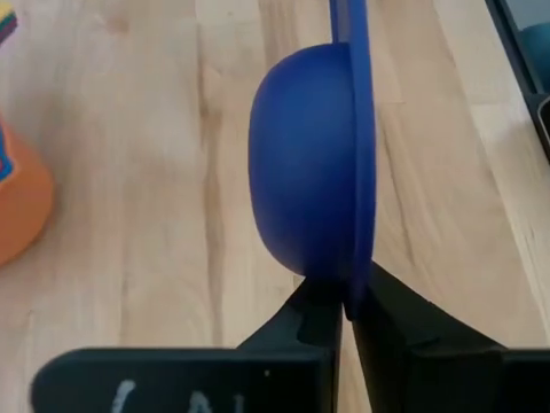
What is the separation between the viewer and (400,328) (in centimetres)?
6.1

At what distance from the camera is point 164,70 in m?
0.259

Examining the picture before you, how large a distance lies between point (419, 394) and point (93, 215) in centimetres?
21.3

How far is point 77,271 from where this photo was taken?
21.1 centimetres

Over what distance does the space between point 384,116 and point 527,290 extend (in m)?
0.142

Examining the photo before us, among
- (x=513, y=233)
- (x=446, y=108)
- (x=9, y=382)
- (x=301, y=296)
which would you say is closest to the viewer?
(x=301, y=296)

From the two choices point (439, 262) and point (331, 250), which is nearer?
point (331, 250)

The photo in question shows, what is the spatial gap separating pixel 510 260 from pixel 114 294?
231 millimetres

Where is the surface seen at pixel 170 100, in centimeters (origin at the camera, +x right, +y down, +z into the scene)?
(-6.8, -7.0, 25.1)

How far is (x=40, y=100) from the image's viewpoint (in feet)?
0.818

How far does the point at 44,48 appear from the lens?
26.4cm

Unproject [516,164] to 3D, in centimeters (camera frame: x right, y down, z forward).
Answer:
(16.4, -2.9, 23.8)

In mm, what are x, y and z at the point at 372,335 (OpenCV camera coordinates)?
(20, 26, 74)

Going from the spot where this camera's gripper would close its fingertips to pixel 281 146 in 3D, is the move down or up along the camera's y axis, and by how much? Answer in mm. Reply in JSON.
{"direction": "up", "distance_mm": 33}

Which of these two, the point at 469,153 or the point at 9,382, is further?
the point at 469,153

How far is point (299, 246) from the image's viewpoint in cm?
8.4

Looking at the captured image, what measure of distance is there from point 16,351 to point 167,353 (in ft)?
0.684

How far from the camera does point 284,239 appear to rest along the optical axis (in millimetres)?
85

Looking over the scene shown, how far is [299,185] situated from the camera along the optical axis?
0.079 metres

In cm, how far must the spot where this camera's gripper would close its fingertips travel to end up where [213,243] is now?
12.2

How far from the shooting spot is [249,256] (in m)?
0.214

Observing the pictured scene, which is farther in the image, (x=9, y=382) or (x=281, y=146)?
(x=9, y=382)

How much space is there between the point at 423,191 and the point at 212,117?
144 mm

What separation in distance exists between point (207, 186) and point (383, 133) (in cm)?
12.0

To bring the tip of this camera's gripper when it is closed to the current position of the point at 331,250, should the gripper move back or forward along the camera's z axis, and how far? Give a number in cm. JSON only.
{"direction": "back", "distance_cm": 2.7}

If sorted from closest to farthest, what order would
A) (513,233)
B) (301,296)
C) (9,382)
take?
(301,296)
(9,382)
(513,233)

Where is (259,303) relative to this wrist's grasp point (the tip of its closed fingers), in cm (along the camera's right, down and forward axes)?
(-2.8, 3.3, 9.7)
